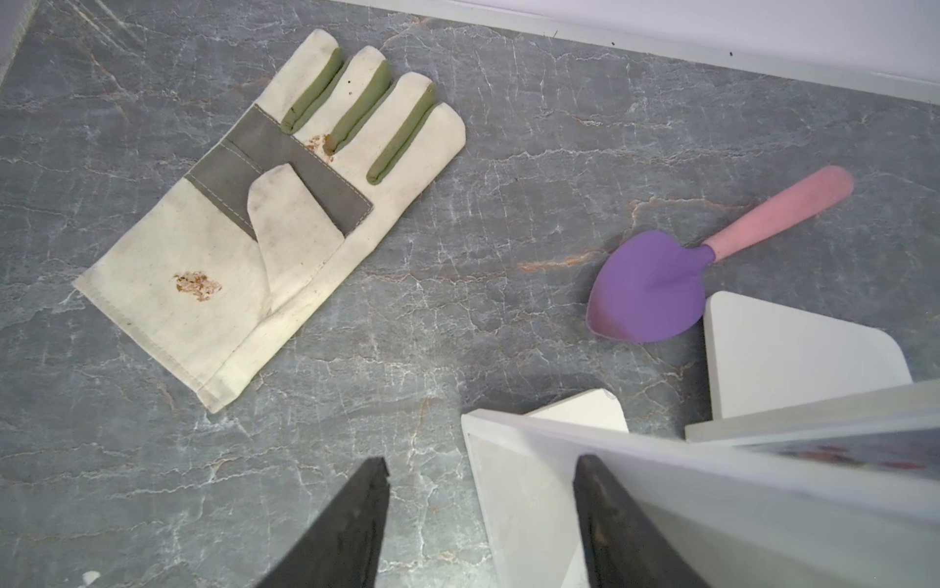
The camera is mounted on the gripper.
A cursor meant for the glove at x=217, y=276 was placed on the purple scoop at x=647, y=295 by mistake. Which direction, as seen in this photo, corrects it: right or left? left
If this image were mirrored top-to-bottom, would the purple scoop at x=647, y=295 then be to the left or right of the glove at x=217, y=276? right
